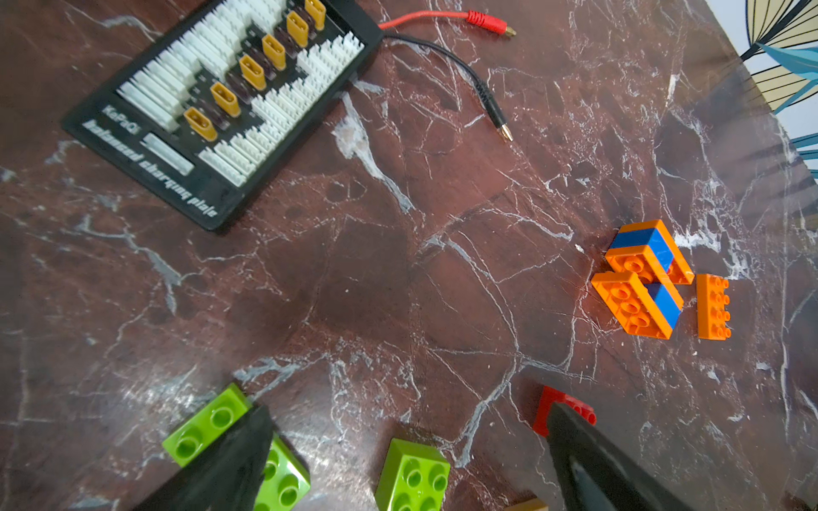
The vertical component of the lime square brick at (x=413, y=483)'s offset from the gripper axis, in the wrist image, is 8 centimeters down.
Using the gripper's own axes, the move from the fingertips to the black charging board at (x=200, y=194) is 9 centimeters left, 5 centimeters up and 6 centimeters forward.
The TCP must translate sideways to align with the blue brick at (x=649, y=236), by 20 centimeters right.
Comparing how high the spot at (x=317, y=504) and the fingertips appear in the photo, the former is lower.
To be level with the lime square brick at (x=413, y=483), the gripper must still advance 2 centimeters.
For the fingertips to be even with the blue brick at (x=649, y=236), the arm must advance 15 centimeters.
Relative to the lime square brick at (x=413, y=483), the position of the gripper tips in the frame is higher.
